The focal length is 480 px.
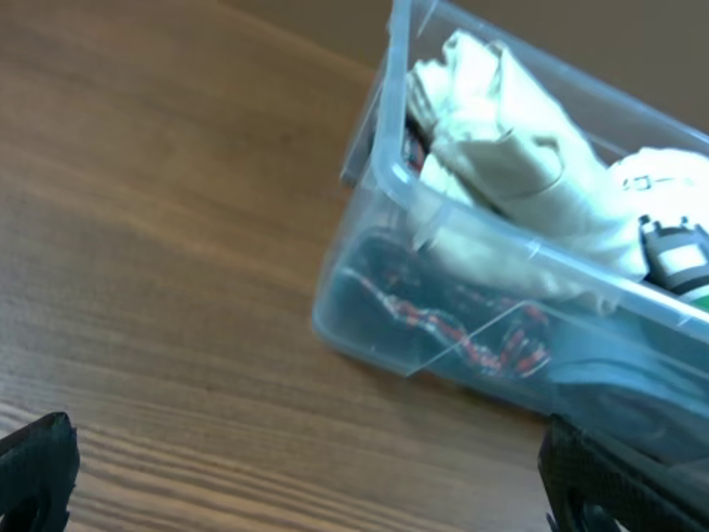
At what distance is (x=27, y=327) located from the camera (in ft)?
0.73

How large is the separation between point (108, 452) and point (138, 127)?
0.793ft

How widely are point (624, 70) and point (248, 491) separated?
0.61 m

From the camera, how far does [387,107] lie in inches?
9.20

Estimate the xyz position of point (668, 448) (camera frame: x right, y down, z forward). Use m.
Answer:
(0.212, 0.124, 0.342)

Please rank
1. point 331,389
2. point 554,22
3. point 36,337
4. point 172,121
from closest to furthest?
point 36,337 → point 331,389 → point 172,121 → point 554,22

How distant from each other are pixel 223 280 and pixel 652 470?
254 mm

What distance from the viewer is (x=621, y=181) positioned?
356 mm

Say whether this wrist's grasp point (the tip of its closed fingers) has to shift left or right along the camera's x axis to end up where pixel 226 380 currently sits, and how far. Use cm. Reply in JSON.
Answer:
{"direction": "left", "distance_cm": 6.0}

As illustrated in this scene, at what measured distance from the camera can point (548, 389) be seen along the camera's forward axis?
12.00 inches

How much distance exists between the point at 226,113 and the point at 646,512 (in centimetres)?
40.4

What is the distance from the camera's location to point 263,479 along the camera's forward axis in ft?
0.75

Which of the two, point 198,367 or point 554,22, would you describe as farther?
point 554,22

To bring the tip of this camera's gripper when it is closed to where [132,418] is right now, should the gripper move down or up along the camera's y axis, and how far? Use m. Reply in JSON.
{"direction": "down", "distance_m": 0.039}

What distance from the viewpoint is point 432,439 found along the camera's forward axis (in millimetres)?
284

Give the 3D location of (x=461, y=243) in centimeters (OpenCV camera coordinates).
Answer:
(4.7, -1.0, 21.8)

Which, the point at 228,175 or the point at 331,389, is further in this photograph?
the point at 228,175

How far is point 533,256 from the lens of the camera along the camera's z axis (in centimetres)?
20.9

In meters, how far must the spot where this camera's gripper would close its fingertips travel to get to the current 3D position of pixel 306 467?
0.16

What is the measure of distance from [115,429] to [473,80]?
0.30 m

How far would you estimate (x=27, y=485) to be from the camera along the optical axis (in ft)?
0.24

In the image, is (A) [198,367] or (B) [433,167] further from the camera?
(B) [433,167]

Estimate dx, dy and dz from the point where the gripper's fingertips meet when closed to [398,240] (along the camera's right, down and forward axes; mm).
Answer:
(29, -46, 132)

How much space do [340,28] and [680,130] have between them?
35.7cm

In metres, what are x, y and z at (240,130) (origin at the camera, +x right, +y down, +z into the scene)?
(-0.097, -0.114, 0.396)

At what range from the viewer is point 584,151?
0.983 ft

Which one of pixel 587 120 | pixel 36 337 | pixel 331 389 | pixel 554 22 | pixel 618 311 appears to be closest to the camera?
pixel 36 337
